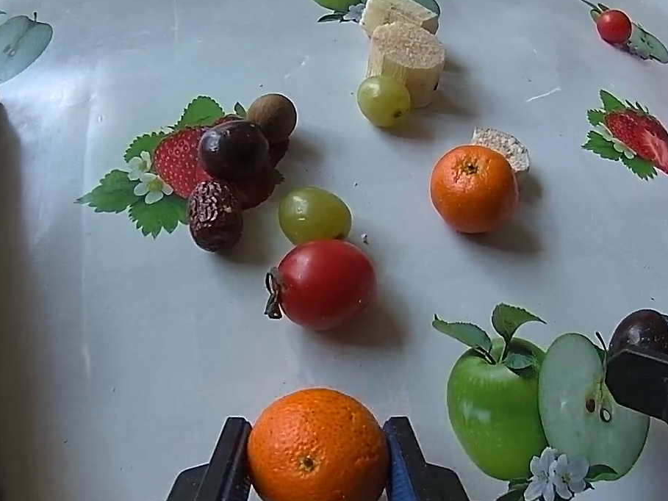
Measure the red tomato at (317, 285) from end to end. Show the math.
True size ≈ 3.5 cm
Edge pixels: (267, 285), (375, 285)
Size in pixels = 375 - 267 = 108 px
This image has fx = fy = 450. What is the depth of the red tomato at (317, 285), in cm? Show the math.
Distance from the camera = focal length · true size / size in pixels = 450 · 3.5 / 108 = 14.6 cm
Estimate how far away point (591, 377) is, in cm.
15.4
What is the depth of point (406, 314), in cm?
16.2
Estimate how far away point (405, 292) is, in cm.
16.6
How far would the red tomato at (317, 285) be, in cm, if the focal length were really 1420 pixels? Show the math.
Distance from the camera = focal length · true size / size in pixels = 1420 · 3.5 / 108 = 46.0 cm
